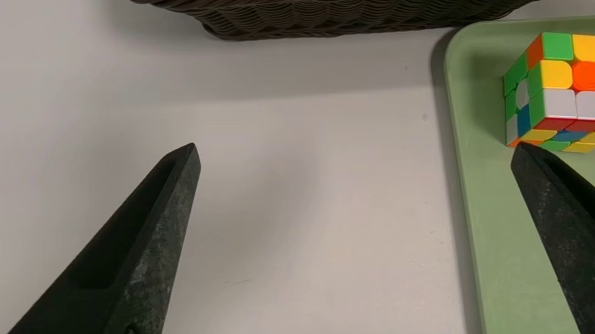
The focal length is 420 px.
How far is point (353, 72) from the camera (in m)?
0.311
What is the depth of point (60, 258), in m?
0.280
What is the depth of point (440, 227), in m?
0.279
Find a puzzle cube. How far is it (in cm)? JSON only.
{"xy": [573, 99], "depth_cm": 24.0}
